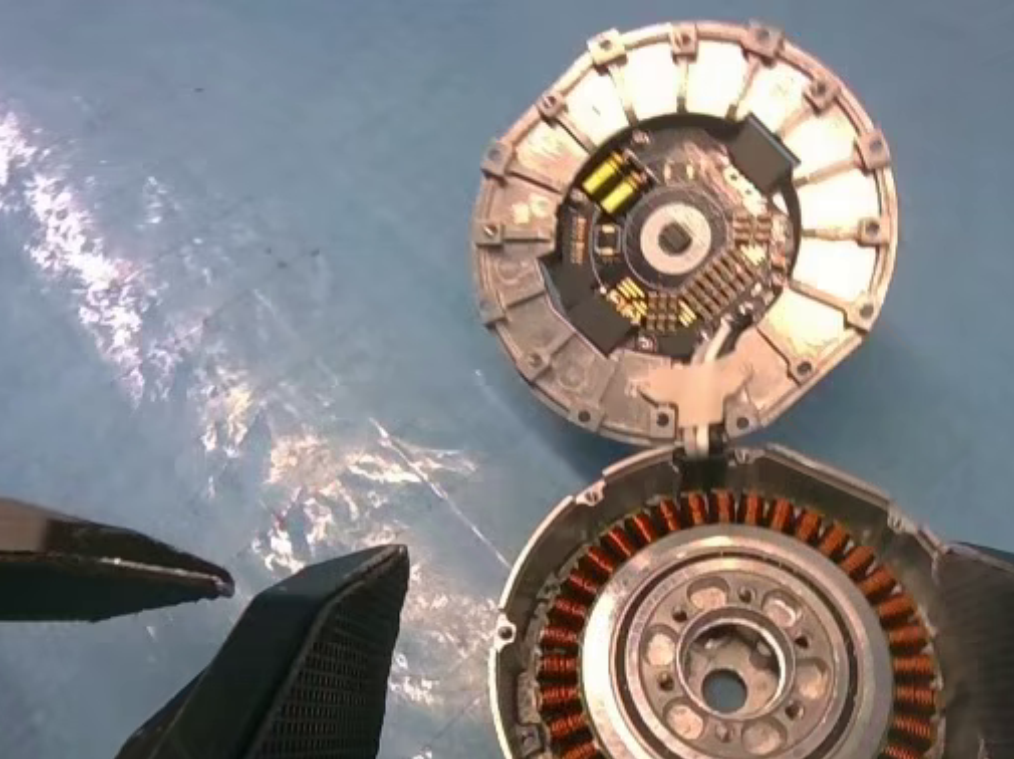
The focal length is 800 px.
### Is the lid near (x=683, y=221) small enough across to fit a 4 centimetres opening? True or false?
false

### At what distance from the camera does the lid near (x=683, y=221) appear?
From the viewpoint of this photo, the lid near (x=683, y=221) is 17.1 centimetres away.

